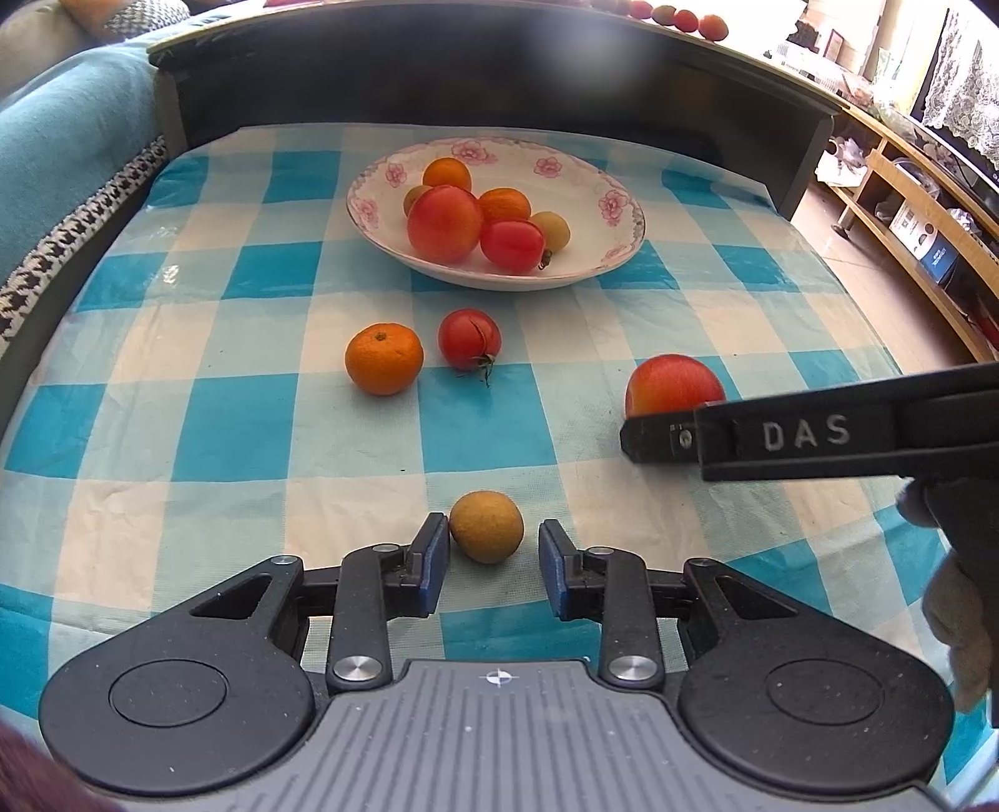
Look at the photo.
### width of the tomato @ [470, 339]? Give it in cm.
Around 2.9 centimeters, I'd say.

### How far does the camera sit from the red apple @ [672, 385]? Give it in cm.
Around 17.7 centimeters.

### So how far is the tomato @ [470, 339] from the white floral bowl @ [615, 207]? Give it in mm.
roughly 163 millimeters

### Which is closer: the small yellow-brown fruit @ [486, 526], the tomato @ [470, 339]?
The small yellow-brown fruit, by the look of it.

